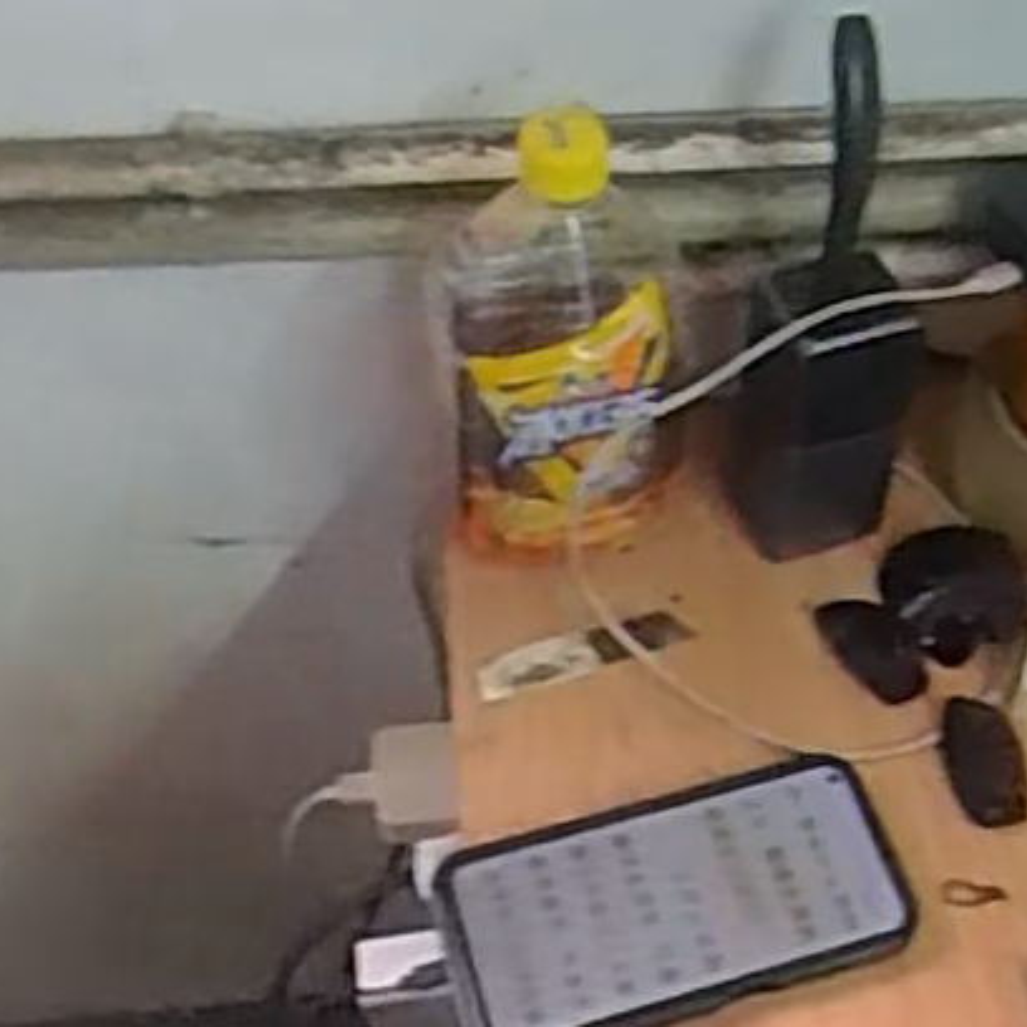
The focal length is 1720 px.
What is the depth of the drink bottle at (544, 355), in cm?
66.0
